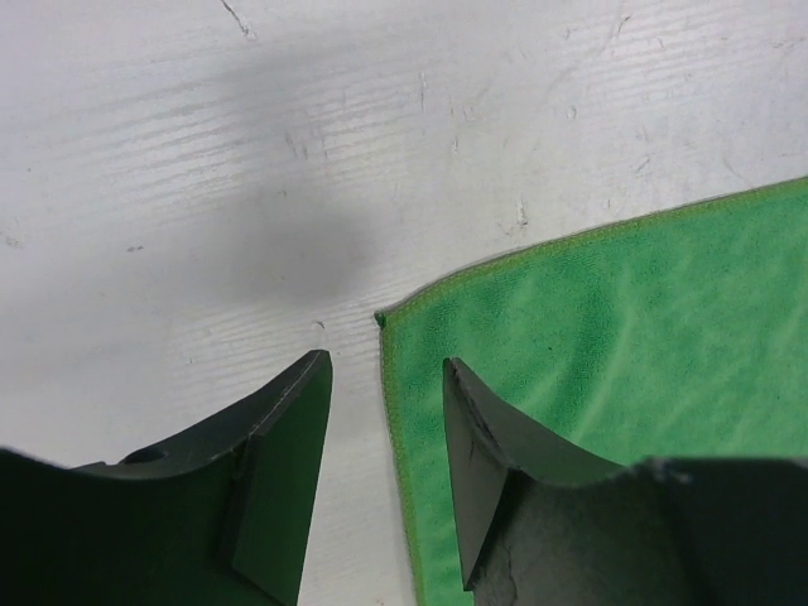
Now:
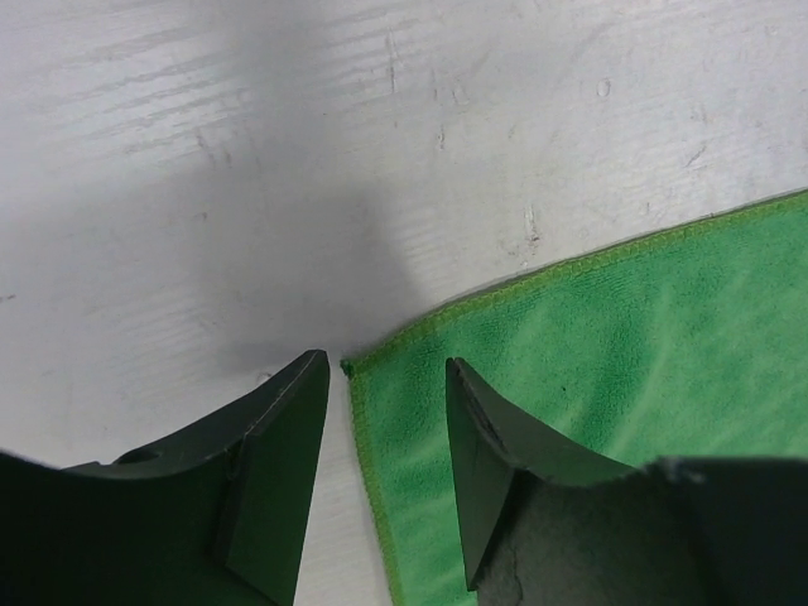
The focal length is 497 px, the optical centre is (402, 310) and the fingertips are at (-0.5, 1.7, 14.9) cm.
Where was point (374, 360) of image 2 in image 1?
[402, 313]
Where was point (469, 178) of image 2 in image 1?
[474, 175]
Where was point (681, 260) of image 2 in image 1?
[636, 245]
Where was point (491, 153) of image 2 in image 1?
[491, 157]
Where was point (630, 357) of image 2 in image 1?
[602, 322]
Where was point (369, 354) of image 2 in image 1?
[398, 308]
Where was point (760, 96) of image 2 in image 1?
[686, 123]
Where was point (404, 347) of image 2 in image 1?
[425, 304]
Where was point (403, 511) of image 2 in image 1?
[420, 453]
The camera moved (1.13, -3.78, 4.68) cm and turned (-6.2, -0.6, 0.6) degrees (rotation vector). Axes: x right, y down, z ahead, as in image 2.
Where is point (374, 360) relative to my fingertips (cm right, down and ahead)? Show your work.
In image 1: (402, 313)
Lens distortion: small
With the camera's turn undone = (402, 313) rotated by (6.2, 0.6, -0.6) degrees = (407, 259)
Parallax in y = 259 - 360 = -101 px
Pixels from centre = 259 - 310 = -51 px
Depth = (focal length * move down - pixels from centre * move ahead) / parallax = (497 * (-3.78) - (-51) * 4.68) / (-101) = (-1878.66 - (-238.68)) / (-101) = -1639.98 / (-101) = 16.2 cm
Right of the camera = (x - centre x) * depth / focal length = (374 - 402) * 16.2 / 497 = -0.9 cm
Down from the camera = (y - centre y) * depth / focal length = (360 - 310) * 16.2 / 497 = 1.6 cm
From the fingertips = (right, down, depth) - fingertips = (-0.9, 1.6, 16.2) - (-0.5, 1.7, 14.9) = (-0.4, -0.1, 1.3) cm
Between the fingers? maybe
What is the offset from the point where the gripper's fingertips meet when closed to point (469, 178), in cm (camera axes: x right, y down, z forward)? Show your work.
In image 1: (474, 175)
Lens distortion: small
With the camera's turn undone = (474, 175) rotated by (6.2, 0.6, -0.6) degrees = (480, 114)
Parallax in y = 114 - 178 = -64 px
Pixels from centre = 114 - 310 = -196 px
Depth = (focal length * move down - pixels from centre * move ahead) / parallax = (497 * (-3.78) - (-196) * 4.68) / (-64) = (-1878.66 - (-917.28)) / (-64) = -961.38 / (-64) = 15.0 cm
Right of the camera = (x - centre x) * depth / focal length = (469 - 402) * 15.0 / 497 = 2.0 cm
Down from the camera = (y - centre y) * depth / focal length = (178 - 310) * 15.0 / 497 = -4.0 cm
From the fingertips = (right, down, depth) - fingertips = (2.0, -4.0, 15.0) - (-0.5, 1.7, 14.9) = (2.5, -5.7, 0.1) cm
Between the fingers? no
